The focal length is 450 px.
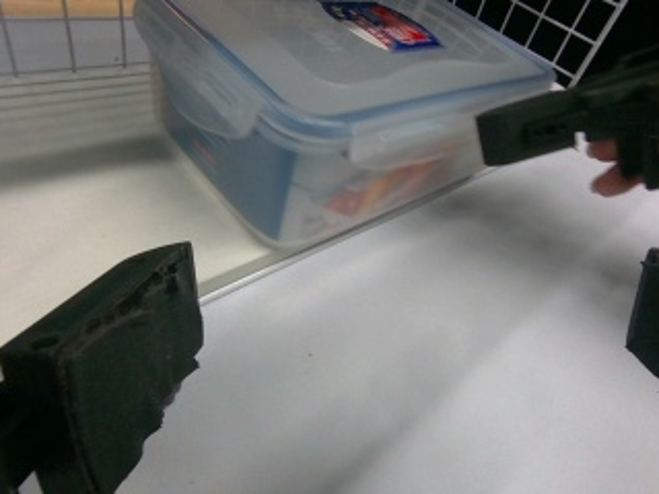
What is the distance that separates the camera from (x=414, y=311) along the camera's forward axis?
0.206m

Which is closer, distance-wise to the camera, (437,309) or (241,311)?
(241,311)

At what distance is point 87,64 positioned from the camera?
26.0cm

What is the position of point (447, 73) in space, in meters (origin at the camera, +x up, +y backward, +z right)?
(0.080, -0.201, 0.055)

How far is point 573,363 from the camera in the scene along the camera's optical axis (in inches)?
8.07

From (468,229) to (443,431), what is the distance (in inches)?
5.05

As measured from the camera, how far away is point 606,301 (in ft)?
0.796

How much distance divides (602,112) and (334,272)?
5.28 inches

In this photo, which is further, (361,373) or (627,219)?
(627,219)

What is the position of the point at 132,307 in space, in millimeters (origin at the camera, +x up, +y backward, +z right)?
(-9, -68, -28)

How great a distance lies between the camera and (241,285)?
0.195 meters

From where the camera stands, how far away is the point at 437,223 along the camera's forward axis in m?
0.257

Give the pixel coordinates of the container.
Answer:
[349,93]

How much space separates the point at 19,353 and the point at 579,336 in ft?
0.769

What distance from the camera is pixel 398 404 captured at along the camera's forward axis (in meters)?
0.172

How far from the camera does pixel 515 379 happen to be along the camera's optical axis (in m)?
0.192

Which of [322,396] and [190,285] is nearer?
[190,285]
